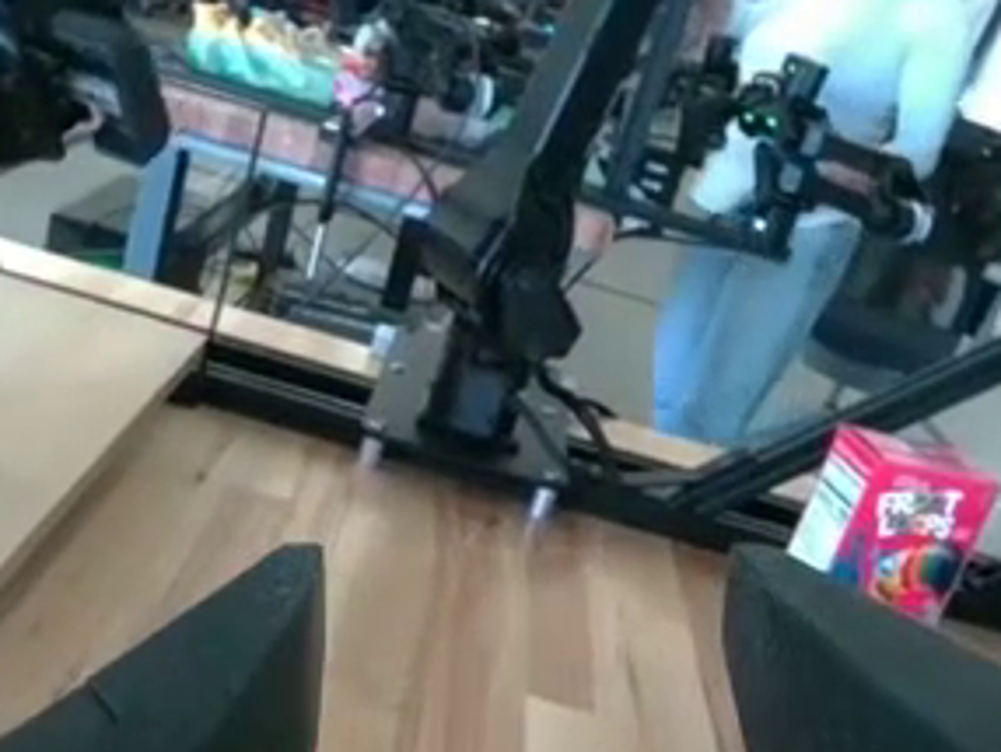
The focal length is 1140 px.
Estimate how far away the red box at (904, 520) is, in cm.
55.6
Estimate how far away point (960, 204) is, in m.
2.942
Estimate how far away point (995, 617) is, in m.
0.692
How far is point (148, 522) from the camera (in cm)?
54.2
